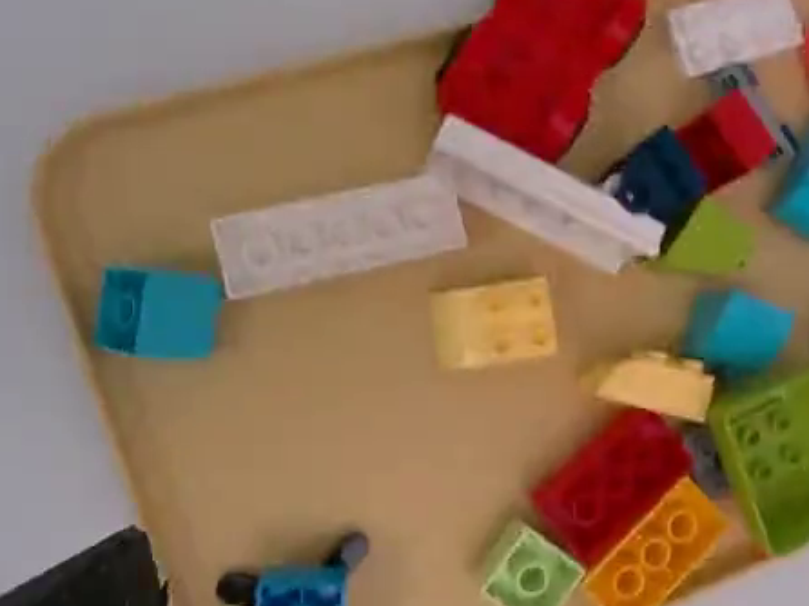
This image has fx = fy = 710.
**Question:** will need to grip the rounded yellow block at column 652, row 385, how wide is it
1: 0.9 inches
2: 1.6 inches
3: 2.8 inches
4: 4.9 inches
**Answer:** 1

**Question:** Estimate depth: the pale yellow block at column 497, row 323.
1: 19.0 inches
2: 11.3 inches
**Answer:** 2

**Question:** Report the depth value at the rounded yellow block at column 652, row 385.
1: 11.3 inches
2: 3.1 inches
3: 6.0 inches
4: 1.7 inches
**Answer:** 1

